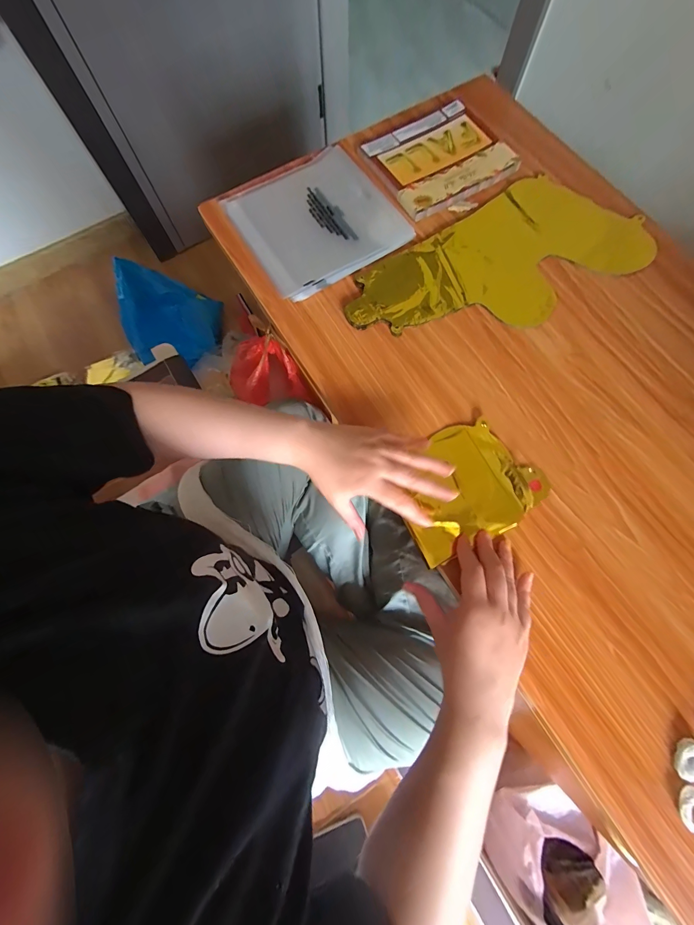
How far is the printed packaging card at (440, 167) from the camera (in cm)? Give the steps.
Opposite edges: (399, 202), (509, 145)
Physical span ≈ 19.0 cm
Span in the image = √((509 − 399)² + (202 − 145)²) = 124 px
Focal length ≈ 330 px
Distance = focal length × physical span / span in the image = 330 × 19.0 / 124 = 50.6 cm
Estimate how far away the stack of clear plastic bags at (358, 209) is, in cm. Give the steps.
Opposite edges: (255, 256), (378, 189)
Physical span ≈ 20.2 cm
Span in the image = √((378 − 255)² + (256 − 189)²) = 140 px
Distance = focal length × physical span / span in the image = 330 × 20.2 / 140 = 47.6 cm
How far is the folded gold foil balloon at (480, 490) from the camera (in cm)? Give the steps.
Opposite edges: (412, 537), (540, 470)
Physical span ≈ 16.7 cm
Span in the image = √((540 − 412)² + (537 − 470)²) = 144 px
Distance = focal length × physical span / span in the image = 330 × 16.7 / 144 = 38.3 cm
